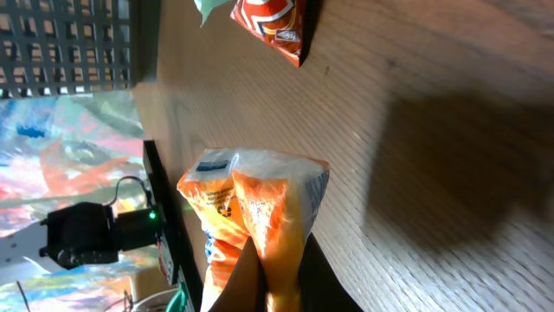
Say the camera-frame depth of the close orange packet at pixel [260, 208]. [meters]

The depth is 0.074 m.

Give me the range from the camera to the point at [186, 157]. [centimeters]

Roughly 38.7 cm.

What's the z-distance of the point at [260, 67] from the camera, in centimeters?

That's 20.0 cm.

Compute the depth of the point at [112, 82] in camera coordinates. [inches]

Close to 18.6 in.

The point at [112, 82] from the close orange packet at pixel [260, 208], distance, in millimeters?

Somewhere around 499 mm.

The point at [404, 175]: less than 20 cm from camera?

yes

